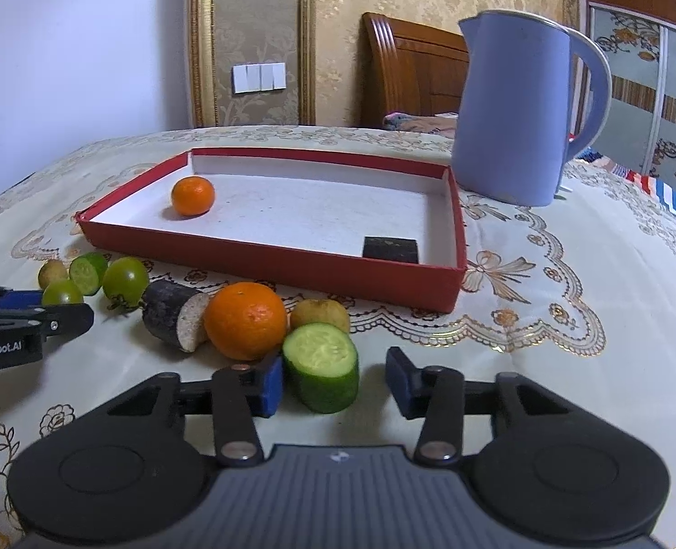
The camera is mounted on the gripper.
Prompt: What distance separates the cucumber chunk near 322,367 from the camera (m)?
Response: The camera is 0.137 m from the cucumber chunk near 322,367.

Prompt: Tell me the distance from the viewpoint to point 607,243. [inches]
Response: That's 11.1 in.

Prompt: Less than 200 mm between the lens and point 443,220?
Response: no

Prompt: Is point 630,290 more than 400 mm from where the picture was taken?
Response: no

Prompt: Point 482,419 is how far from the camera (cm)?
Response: About 13.2 cm.

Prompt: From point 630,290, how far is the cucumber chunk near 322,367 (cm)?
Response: Just about 27.8 cm.

